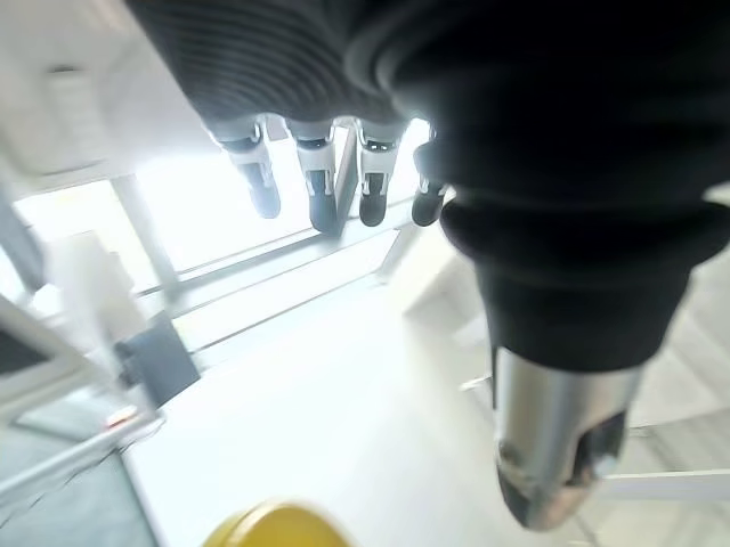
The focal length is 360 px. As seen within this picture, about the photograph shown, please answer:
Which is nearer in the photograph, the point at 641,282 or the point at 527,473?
the point at 641,282

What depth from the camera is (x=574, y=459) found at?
0.267 feet

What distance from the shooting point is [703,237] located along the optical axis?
0.198 ft

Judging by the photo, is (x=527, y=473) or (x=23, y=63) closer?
(x=527, y=473)

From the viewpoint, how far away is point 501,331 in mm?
75

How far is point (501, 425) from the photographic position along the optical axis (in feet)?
0.287

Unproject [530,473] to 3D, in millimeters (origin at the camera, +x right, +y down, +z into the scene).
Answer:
(38, 44, 87)

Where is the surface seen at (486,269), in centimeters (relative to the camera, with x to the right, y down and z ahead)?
(2.2, -0.5, 7.0)

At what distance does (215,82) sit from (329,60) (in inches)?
1.28

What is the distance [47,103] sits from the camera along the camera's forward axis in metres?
0.777

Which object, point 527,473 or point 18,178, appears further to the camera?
point 18,178

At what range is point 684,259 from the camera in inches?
2.40

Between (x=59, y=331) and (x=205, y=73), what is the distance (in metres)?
0.662

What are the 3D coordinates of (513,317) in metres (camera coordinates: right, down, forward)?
(0.028, 0.005, 0.072)

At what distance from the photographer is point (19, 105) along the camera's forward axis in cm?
74.9

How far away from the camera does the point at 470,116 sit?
60mm

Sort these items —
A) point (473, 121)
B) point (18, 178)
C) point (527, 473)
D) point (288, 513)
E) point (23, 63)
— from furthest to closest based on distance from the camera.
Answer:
point (18, 178) > point (23, 63) > point (288, 513) > point (527, 473) > point (473, 121)

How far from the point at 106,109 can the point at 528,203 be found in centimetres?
112.5

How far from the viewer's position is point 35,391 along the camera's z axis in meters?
0.707

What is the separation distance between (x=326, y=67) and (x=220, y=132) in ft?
0.156

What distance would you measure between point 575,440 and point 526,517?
0.159ft

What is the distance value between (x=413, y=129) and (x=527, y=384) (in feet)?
0.312

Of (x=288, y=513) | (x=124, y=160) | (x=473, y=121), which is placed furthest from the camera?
(x=124, y=160)
